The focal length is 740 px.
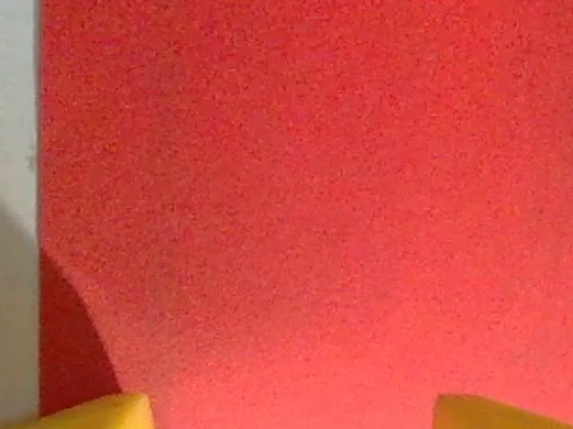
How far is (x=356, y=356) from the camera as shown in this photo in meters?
0.124

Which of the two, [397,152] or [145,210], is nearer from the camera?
[145,210]

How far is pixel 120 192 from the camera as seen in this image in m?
0.087

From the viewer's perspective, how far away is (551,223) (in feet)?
0.521

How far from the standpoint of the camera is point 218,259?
0.099 meters

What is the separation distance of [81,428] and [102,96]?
0.119 feet

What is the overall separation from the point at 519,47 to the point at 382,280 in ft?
0.169

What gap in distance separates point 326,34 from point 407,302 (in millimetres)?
51

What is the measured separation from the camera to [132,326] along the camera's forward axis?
0.303ft

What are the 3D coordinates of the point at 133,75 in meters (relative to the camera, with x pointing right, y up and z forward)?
(-0.018, 0.016, 0.085)

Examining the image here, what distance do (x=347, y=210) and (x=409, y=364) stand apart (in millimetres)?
36

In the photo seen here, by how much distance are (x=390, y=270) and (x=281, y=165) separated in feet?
0.106

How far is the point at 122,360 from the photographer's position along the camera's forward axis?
3.65 inches

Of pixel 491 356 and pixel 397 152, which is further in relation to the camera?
pixel 491 356

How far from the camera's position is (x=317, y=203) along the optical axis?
11.0cm

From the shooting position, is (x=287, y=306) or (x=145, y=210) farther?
(x=287, y=306)

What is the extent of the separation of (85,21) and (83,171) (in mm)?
17

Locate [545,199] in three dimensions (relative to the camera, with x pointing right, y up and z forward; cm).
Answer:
(5.4, 0.3, 15.5)

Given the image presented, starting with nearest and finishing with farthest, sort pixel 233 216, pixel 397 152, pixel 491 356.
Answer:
pixel 233 216 → pixel 397 152 → pixel 491 356

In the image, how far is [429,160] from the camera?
125mm

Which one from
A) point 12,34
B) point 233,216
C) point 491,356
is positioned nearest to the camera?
point 12,34

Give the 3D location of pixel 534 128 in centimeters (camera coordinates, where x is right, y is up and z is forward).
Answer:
(4.9, 1.7, 14.6)

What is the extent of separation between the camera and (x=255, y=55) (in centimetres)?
9.6
